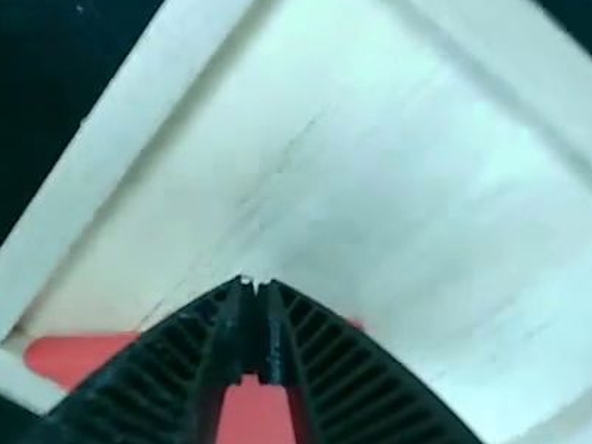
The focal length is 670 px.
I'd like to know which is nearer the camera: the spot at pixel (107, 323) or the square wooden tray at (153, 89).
The square wooden tray at (153, 89) is closer.

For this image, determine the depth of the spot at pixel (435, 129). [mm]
The spot at pixel (435, 129) sits about 109 millimeters away.

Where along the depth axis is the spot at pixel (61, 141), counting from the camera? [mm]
Around 117 millimeters.

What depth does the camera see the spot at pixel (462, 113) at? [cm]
10.7 centimeters from the camera.

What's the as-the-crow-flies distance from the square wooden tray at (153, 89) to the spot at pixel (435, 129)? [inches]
Close to 1.8 inches.

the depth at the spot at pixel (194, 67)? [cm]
10.1 centimeters.

